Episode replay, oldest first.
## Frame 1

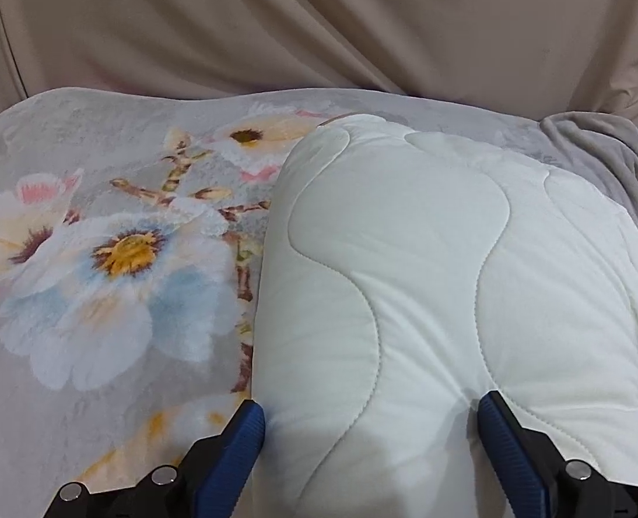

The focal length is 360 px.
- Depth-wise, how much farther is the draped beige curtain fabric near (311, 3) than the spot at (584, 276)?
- 255mm
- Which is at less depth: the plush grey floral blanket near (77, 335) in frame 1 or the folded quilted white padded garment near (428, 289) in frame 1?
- the folded quilted white padded garment
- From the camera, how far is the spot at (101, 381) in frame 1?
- 185mm
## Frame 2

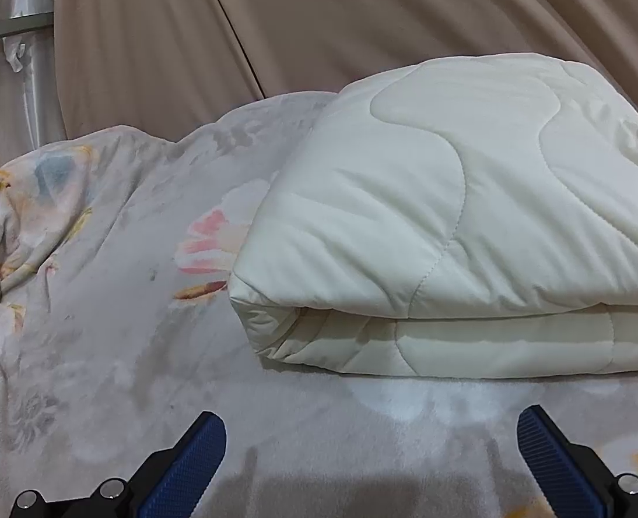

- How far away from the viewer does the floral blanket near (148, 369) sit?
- 193mm
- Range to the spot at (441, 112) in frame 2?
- 182mm
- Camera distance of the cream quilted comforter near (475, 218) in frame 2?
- 143mm
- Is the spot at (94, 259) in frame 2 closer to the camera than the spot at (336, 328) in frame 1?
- no
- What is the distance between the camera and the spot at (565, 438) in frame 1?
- 93mm
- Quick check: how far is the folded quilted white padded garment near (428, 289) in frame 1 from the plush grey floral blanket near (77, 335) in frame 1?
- 227mm
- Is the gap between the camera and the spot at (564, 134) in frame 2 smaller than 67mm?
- no
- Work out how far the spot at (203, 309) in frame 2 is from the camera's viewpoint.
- 234mm
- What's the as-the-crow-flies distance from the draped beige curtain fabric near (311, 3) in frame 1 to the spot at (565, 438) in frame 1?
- 511mm
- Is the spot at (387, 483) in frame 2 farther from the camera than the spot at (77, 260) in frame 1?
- no
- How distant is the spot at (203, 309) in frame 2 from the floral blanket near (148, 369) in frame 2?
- 58mm
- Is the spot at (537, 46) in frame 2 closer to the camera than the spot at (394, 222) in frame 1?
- no
